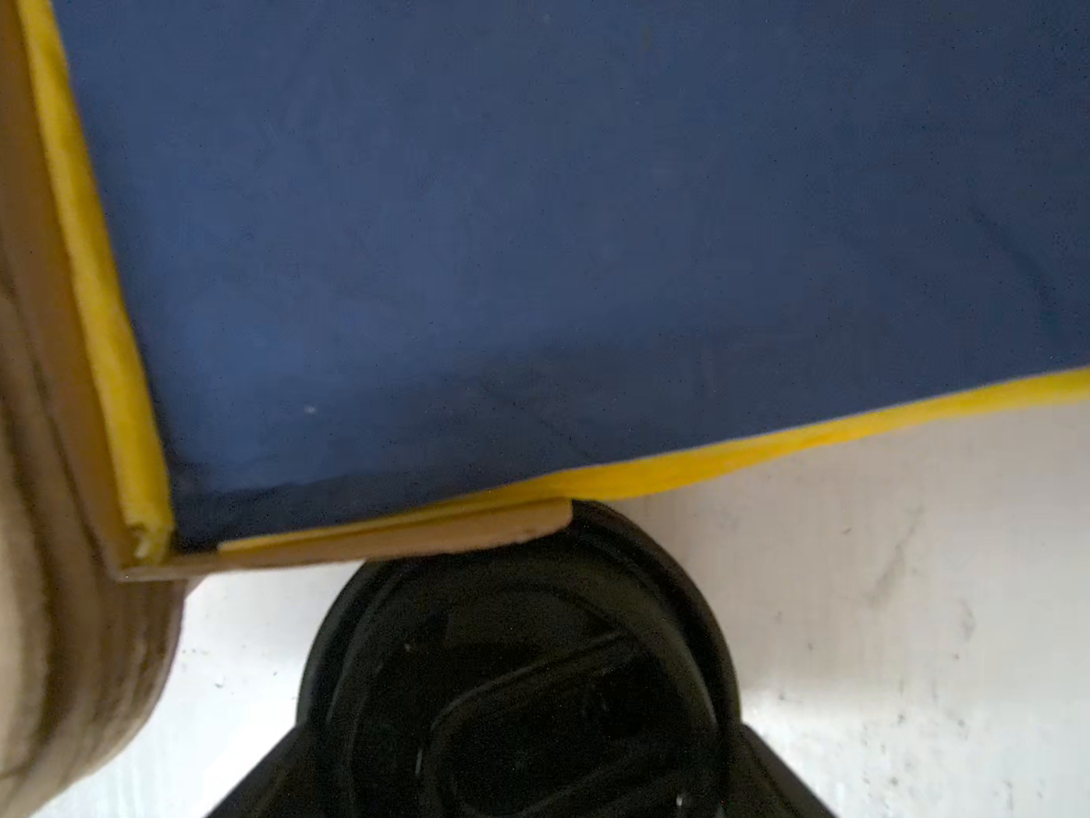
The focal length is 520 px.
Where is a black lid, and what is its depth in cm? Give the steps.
Location: (521, 691)
Edges: (326, 761), (736, 699)
Apparent span = √((736 − 326)² + (761 − 699)²) = 415 px
Physical span ≈ 7.6 cm
Depth = focal length × physical span ÷ apparent span = 520 × 7.6 ÷ 415 = 9.5 cm
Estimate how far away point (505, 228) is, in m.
0.074
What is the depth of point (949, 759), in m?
0.117
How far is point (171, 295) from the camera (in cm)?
7.7
